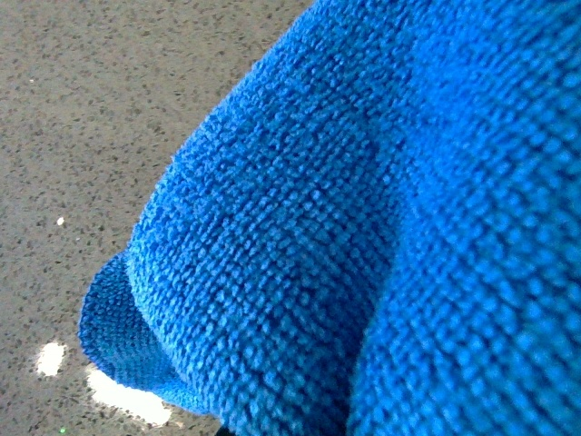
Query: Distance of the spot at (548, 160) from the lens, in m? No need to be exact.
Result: 0.06 m
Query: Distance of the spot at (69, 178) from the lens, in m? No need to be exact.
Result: 0.17 m
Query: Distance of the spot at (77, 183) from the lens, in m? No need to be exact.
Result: 0.17 m
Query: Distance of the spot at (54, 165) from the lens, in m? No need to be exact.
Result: 0.18 m
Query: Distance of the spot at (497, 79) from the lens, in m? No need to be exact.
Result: 0.07 m
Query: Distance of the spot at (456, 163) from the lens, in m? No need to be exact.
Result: 0.07 m
